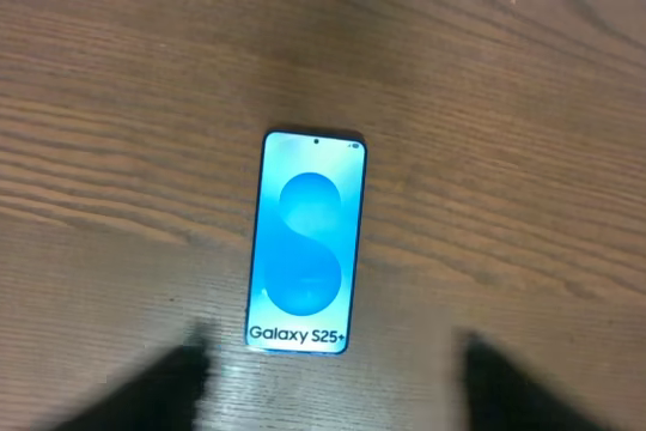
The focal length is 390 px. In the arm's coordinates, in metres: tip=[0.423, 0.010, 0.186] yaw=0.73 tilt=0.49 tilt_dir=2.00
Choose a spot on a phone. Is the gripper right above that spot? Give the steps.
Phone: at (314, 157)
Going straight down, the gripper lands at: (296, 266)
Offset right in the picture ≈ 0.012 m
Offset up in the picture ≈ 0.078 m
Picture right, in the arm's axes = (cos(yaw), sin(yaw)) = (cos(0.73), sin(0.73)) = (0.745, 0.667)
Picture up, in the arm's axes = (-sin(yaw), cos(yaw)) = (-0.667, 0.745)
Move = offset right × picture right + offset up × picture up = 0.012 × (0.745, 0.667) + 0.078 × (-0.667, 0.745) = (-0.043, 0.066) m
Goal = tip + move = (0.423, 0.010) + (-0.043, 0.066) = (0.380, 0.076) m
Length of the move = √((-0.043)² + 0.066²) = 0.079 m
Lined up (within 0.02 m)? 0.079 ≥ 0.02, so no
